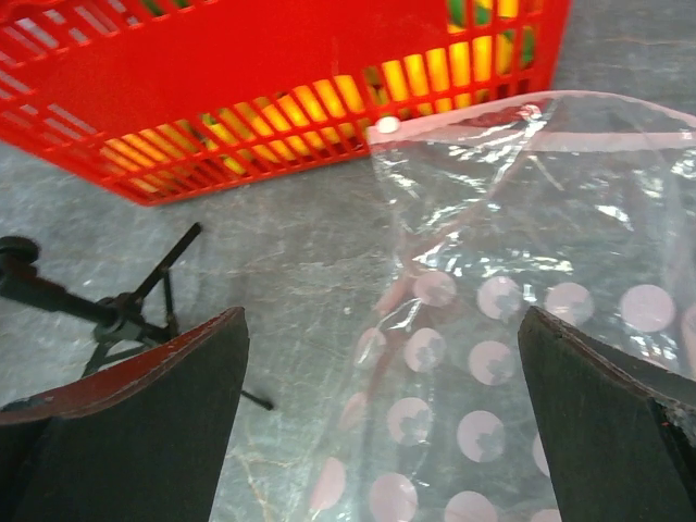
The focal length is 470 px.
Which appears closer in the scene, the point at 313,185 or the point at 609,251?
the point at 609,251

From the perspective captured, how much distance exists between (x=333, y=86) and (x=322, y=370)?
0.659 ft

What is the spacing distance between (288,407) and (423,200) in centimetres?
18.1

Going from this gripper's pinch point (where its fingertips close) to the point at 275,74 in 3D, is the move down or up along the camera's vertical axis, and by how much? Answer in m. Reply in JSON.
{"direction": "up", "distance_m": 0.136}

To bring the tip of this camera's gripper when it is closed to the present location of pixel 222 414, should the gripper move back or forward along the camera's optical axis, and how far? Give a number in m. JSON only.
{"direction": "back", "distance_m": 0.021}

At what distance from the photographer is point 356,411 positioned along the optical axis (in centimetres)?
27.2

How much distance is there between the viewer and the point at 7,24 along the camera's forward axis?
0.26 m

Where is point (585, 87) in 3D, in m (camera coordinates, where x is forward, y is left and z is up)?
(0.365, -0.193, 0.141)

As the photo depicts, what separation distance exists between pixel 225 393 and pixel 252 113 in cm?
26.6

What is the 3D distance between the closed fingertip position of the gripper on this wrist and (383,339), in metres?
0.14

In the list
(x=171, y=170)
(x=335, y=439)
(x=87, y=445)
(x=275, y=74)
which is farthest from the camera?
(x=171, y=170)

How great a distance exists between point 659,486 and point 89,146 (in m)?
0.40

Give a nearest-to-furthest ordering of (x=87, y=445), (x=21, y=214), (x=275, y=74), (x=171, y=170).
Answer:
(x=87, y=445) → (x=275, y=74) → (x=171, y=170) → (x=21, y=214)

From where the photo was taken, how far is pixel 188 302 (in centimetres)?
41.7

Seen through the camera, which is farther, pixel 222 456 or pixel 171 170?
pixel 171 170

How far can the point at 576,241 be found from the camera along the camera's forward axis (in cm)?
31.9

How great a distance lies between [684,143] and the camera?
304 millimetres

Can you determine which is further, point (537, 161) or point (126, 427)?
point (537, 161)

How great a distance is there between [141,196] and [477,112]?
30.5 centimetres

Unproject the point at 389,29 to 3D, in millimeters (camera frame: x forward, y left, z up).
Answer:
(274, -25, 135)

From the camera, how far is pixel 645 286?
0.24 metres

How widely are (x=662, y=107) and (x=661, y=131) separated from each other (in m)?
0.03

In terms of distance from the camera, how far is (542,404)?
0.404 feet

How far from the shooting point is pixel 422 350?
0.902ft

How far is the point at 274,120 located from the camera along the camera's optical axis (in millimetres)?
354

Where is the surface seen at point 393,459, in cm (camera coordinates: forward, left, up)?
(24.9, -2.5, -10.6)

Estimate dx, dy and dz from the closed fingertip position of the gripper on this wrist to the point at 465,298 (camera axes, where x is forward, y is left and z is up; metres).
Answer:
(0.134, -0.061, -0.006)
